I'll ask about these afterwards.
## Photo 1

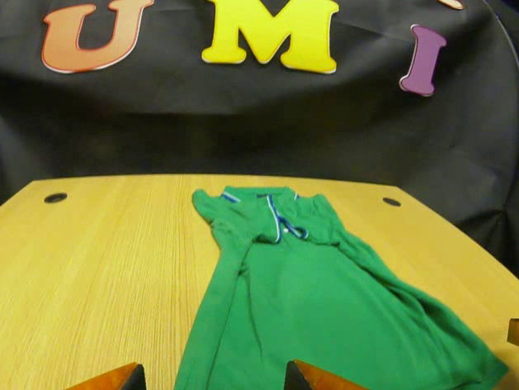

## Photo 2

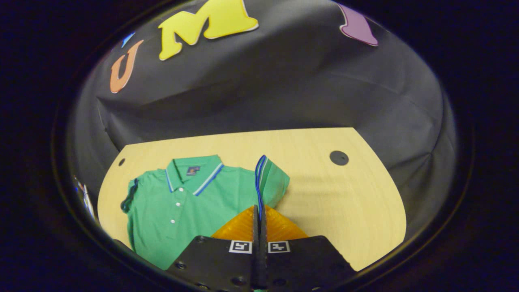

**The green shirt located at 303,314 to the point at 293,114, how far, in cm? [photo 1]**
55.3 cm

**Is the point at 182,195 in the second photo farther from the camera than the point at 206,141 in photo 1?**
no

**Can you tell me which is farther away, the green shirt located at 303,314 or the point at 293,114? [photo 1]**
the point at 293,114

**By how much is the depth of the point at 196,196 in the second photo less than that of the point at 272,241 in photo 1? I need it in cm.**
14.9 cm

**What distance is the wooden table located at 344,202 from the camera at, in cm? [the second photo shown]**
19.5 cm

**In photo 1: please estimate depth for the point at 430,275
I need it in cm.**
34.8 cm

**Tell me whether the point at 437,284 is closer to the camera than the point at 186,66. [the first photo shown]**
yes

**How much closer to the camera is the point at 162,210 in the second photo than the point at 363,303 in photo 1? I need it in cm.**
8.4 cm

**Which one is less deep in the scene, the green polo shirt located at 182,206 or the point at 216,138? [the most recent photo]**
the green polo shirt located at 182,206

